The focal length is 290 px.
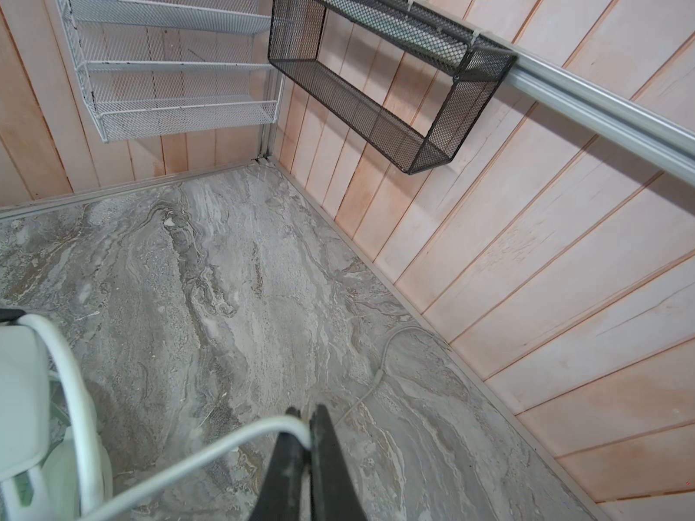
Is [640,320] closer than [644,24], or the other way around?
[644,24]

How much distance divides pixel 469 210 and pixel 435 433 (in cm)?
32.3

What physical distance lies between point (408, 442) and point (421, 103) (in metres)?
0.485

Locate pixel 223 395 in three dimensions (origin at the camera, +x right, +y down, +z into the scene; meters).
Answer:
(-0.169, 0.171, 0.377)

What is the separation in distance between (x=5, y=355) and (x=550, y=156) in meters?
0.531

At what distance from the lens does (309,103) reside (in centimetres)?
65.2

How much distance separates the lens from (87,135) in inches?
19.03

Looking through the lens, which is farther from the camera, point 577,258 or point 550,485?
point 550,485

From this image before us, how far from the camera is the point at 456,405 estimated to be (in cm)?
49.9

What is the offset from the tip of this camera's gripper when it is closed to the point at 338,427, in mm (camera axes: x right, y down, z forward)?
(-1, 167, 316)

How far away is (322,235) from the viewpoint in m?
0.634

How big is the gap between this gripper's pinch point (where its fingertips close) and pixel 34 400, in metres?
0.113

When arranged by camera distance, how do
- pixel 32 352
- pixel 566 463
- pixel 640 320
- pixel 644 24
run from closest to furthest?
1. pixel 32 352
2. pixel 644 24
3. pixel 640 320
4. pixel 566 463

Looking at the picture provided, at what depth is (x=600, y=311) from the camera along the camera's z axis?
43.4cm

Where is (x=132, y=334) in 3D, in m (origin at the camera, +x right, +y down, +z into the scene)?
(-0.307, 0.100, 0.376)

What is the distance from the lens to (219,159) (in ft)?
2.367

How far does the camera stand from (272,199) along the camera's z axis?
651 millimetres

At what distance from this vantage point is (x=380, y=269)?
0.655 metres

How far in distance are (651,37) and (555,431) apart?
492 millimetres

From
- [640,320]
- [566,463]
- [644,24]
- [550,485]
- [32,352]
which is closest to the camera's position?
[32,352]

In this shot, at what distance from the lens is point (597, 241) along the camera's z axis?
16.25 inches

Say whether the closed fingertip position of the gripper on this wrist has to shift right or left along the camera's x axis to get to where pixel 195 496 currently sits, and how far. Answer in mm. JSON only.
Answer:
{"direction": "left", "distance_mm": 154}

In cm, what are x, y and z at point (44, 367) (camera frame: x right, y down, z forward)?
(-13.9, 4.6, 11.5)

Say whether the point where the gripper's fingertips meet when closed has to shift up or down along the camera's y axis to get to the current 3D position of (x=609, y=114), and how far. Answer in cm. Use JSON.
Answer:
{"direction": "up", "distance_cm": 18.7}

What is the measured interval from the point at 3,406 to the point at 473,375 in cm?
59.7

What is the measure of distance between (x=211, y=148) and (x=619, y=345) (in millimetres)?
817
